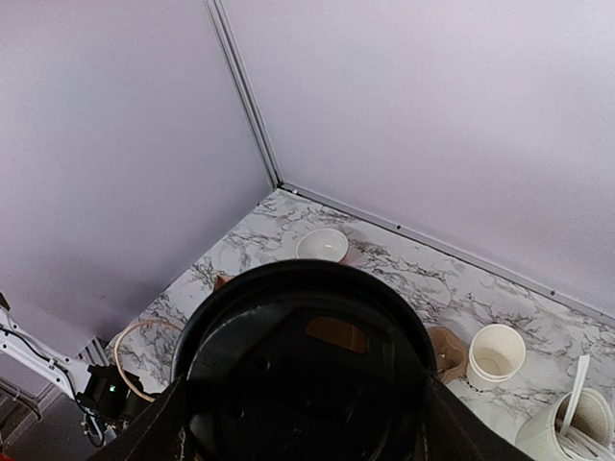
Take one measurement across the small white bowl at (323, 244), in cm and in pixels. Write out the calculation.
Real span ~ 11.3 cm
Opposite edges: (300, 241), (348, 246)
Span in pixels = sqrt((348 - 300)**2 + (246 - 241)**2) = 48 px
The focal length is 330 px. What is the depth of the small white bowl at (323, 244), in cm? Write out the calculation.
Depth = focal length * real span / span in pixels = 330 * 11.3 / 48 = 77.7 cm
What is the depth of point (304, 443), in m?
0.076
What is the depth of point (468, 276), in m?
0.646
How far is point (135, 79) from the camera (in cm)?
64.3
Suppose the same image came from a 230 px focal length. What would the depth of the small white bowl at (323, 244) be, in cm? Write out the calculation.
Depth = focal length * real span / span in pixels = 230 * 11.3 / 48 = 54.1 cm
